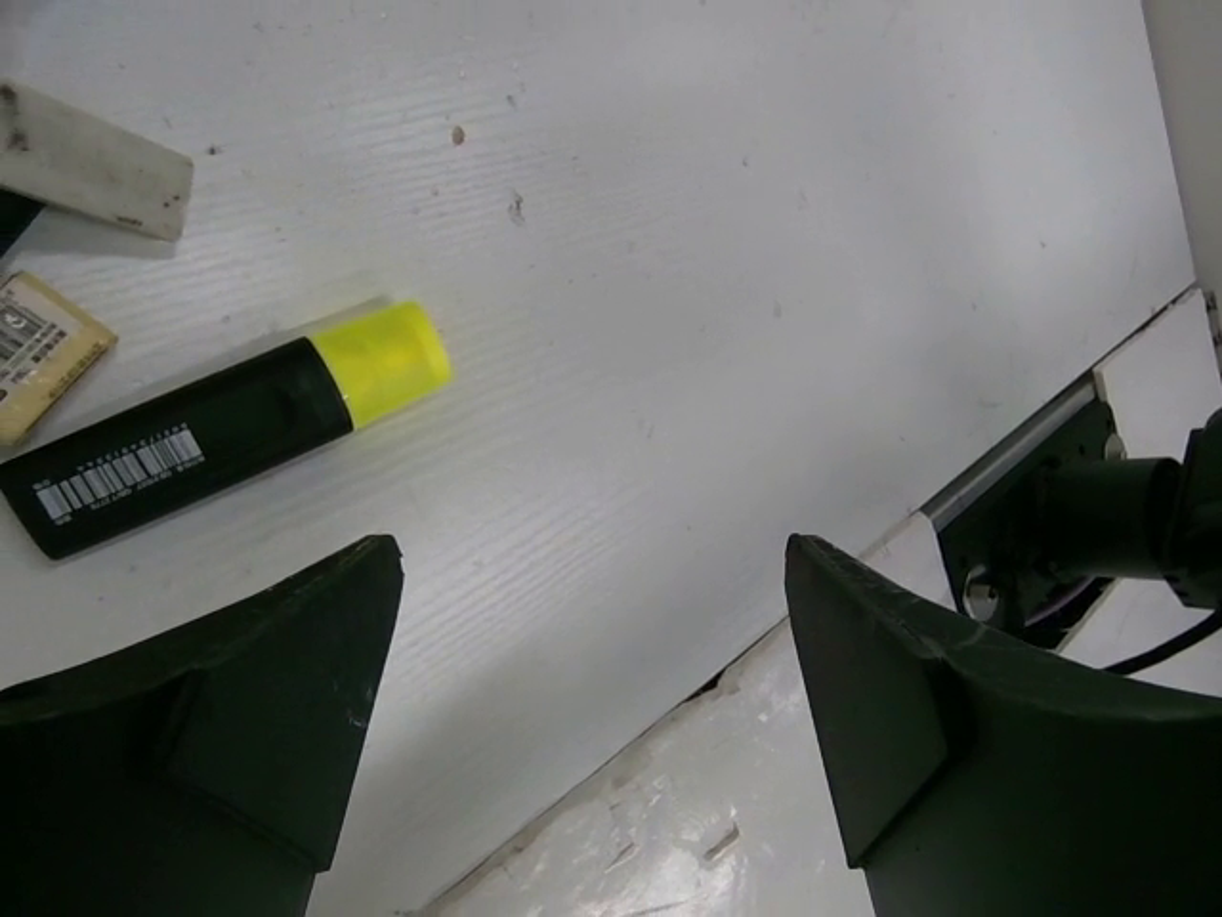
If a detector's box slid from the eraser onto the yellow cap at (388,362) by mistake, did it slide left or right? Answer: right
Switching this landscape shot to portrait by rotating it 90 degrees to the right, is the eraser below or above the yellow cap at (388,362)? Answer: above
